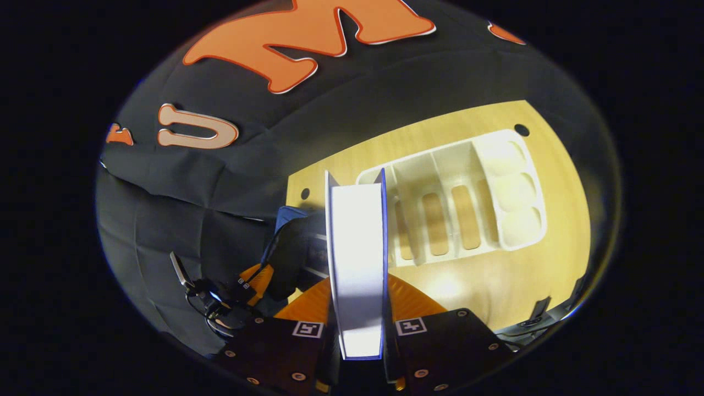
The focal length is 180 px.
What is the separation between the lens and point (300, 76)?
0.250 meters

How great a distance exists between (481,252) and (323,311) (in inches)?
16.79

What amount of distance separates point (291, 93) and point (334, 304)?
0.425 meters

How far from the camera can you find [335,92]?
329 millimetres

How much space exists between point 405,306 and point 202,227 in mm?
992

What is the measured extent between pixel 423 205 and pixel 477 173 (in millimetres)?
174

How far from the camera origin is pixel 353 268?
0.104m

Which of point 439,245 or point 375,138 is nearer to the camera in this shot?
point 439,245

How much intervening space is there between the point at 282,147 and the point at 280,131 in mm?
107

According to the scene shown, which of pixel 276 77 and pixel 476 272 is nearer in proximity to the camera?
pixel 276 77

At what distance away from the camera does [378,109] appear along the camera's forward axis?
41.8 centimetres

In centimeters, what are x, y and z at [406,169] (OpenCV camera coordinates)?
(11.3, -7.9, 36.0)

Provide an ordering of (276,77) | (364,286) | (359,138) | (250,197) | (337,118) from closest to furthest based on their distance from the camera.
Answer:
(364,286) < (276,77) < (337,118) < (359,138) < (250,197)

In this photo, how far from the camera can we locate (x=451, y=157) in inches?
12.16

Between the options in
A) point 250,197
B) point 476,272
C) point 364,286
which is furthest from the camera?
point 250,197

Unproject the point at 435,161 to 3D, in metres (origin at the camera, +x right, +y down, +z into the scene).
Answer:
(0.168, -0.096, 0.328)

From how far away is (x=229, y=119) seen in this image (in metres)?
0.321

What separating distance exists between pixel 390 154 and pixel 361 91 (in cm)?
27.5

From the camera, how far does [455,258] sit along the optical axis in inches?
14.84

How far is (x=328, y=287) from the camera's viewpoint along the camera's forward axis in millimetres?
116

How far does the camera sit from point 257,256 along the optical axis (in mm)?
1004

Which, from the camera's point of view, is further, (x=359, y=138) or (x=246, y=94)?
(x=359, y=138)

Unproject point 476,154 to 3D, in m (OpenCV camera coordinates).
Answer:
(0.238, -0.106, 0.272)
